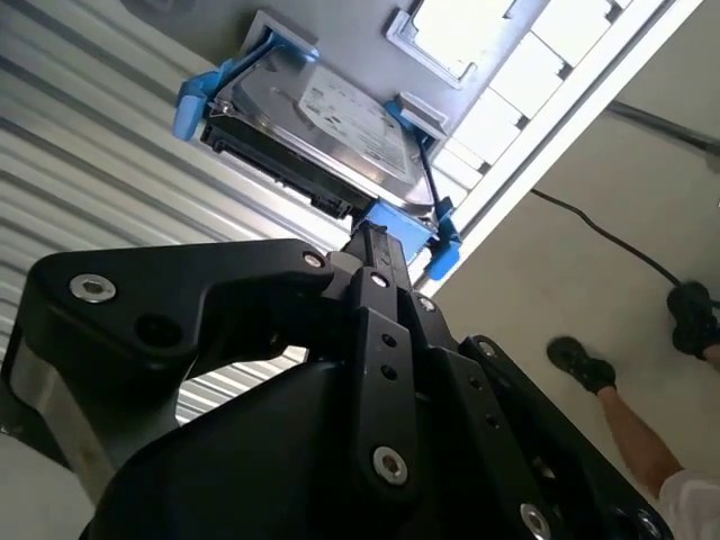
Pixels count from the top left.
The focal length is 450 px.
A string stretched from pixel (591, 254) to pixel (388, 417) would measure 157.8 centimeters.
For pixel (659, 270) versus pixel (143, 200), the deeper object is pixel (659, 270).
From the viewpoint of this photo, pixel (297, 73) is 22.8 centimeters away.
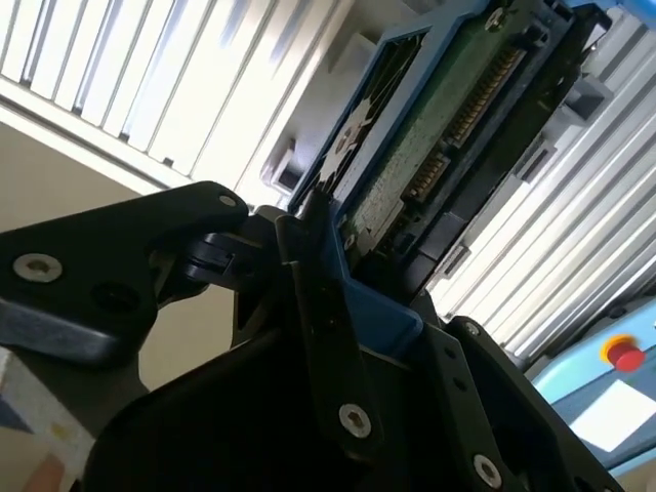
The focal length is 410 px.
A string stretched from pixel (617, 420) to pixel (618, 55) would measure 39.0 centimeters.
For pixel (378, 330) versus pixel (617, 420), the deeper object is pixel (617, 420).
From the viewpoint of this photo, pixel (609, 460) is 48.7 centimeters away.
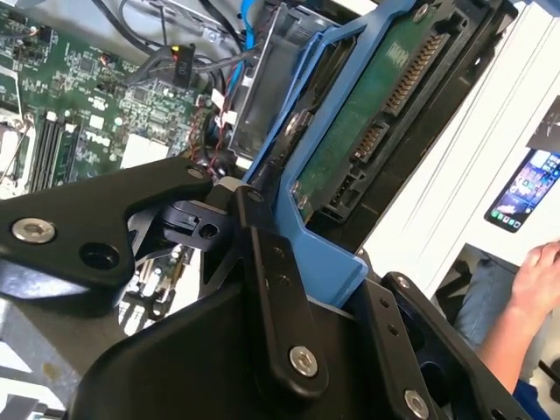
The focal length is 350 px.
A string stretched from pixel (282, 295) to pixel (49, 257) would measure 4.7 centimeters.
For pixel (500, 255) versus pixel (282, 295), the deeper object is pixel (500, 255).
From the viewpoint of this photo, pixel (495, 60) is 43.0 centimeters away.
